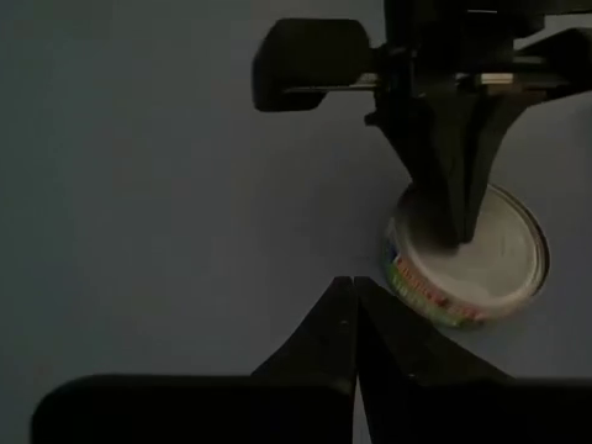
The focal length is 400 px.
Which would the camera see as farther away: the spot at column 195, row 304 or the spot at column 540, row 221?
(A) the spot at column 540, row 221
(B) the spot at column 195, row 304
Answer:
(A)
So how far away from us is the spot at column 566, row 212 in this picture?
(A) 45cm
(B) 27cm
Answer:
(B)
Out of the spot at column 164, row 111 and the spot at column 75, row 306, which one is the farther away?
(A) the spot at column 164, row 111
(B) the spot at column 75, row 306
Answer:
(A)
